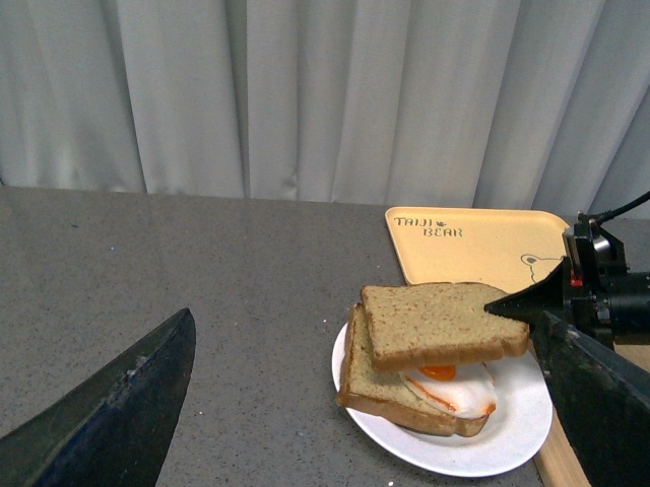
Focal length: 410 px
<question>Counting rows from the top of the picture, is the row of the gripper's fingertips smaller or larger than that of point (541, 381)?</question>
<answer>The row number is smaller for the gripper's fingertips.</answer>
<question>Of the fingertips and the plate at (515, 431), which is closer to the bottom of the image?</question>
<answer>The plate at (515, 431) is closer to the bottom edge than the fingertips.</answer>
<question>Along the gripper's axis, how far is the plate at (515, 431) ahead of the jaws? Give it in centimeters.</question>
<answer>Roughly 14.1 centimeters.</answer>
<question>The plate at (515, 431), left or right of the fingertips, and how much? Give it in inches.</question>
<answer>6.0 inches to the right to line up with the plate at (515, 431).</answer>
